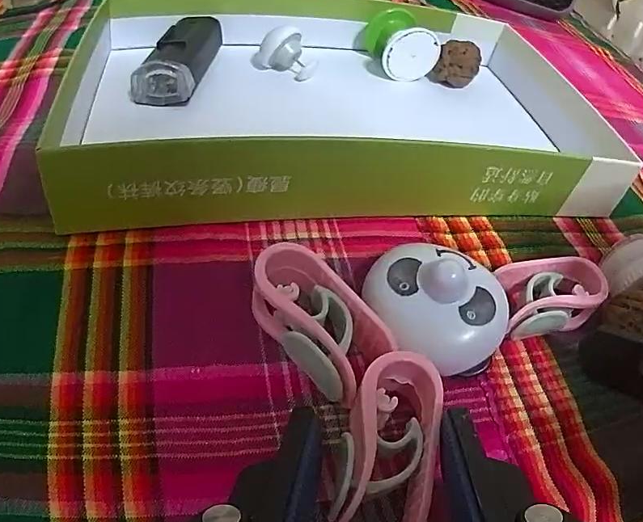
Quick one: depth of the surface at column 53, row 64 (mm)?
approximately 228 mm
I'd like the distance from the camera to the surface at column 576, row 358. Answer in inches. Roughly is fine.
approximately 6 in
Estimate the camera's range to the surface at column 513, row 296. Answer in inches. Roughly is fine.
approximately 6 in
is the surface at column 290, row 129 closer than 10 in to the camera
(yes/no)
yes
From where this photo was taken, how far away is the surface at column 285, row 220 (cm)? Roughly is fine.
approximately 17 cm
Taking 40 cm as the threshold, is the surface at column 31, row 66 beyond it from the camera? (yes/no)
no
